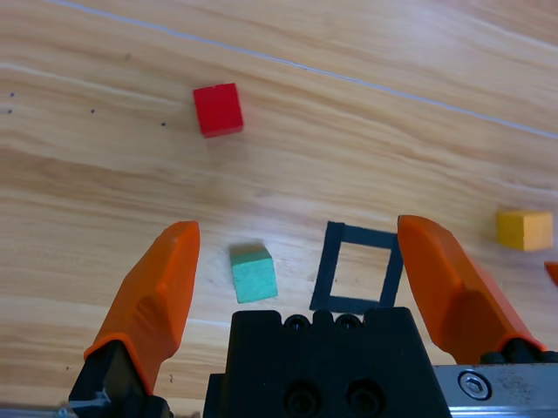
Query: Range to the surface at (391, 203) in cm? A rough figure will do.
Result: Around 39 centimetres.
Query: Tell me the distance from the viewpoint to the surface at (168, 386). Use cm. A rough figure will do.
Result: Its depth is about 37 centimetres.
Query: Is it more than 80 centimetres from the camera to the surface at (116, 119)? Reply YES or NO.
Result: NO
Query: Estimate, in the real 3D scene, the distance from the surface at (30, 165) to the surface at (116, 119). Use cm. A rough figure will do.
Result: I'd say 9 centimetres.
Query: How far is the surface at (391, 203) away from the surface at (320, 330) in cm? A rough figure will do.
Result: My estimate is 34 centimetres.
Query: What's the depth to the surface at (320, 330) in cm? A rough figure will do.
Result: That's 8 centimetres.
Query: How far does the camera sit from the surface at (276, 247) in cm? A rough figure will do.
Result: 37 centimetres, roughly.
